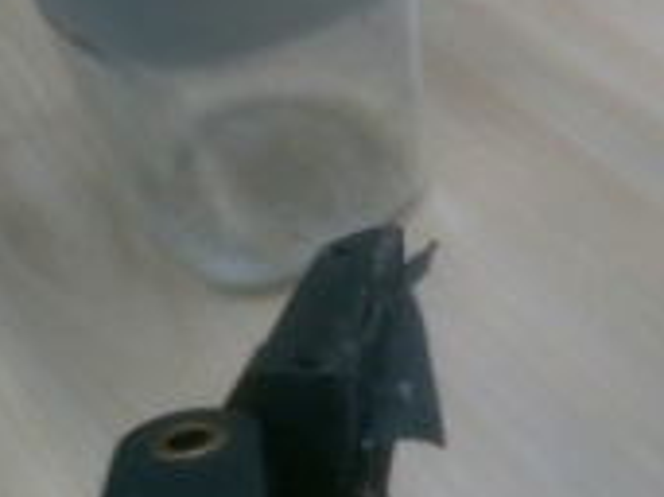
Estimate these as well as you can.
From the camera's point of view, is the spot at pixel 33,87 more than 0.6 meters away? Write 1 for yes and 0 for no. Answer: 0
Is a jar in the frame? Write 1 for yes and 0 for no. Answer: 1
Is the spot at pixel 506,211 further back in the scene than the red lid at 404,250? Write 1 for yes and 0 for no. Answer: red lid not found
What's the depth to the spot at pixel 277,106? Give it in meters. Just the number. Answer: 0.187
